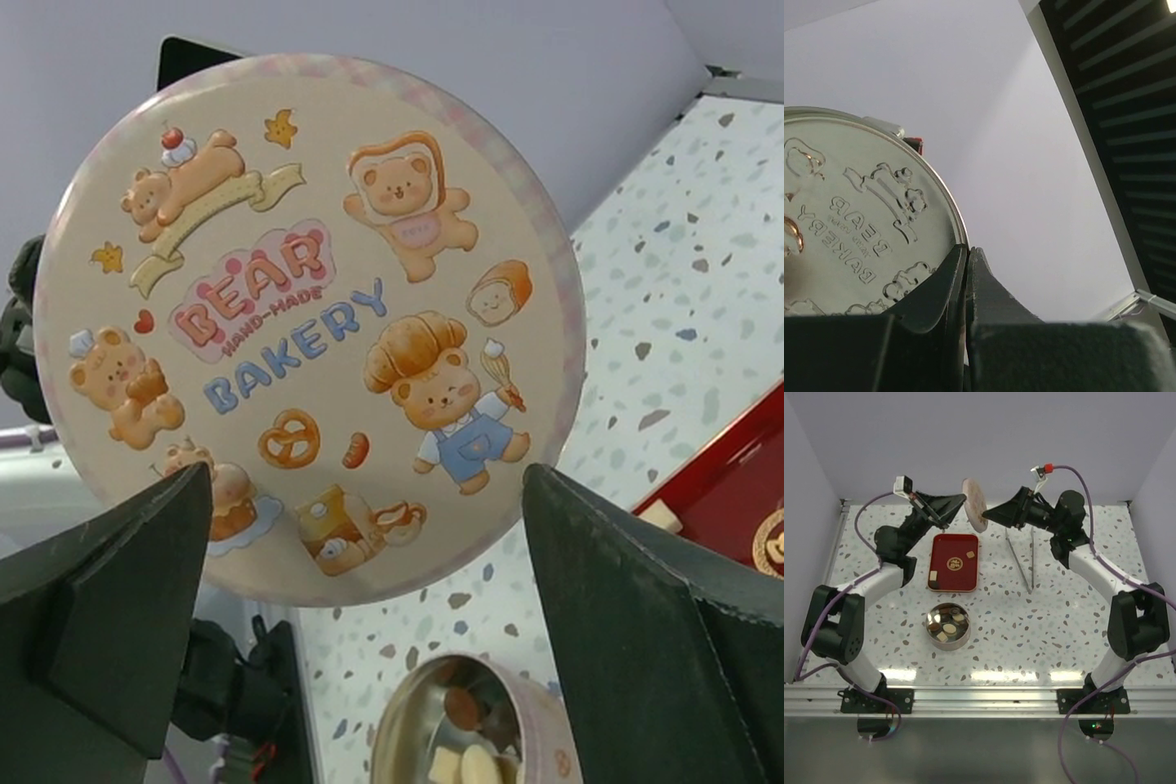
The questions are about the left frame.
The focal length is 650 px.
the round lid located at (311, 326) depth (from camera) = 0.146 meters
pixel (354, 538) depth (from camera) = 0.156 meters
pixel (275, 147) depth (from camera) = 0.140 meters
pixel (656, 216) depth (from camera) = 0.635 meters
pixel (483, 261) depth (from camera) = 0.143 meters
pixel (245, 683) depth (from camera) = 0.604 meters
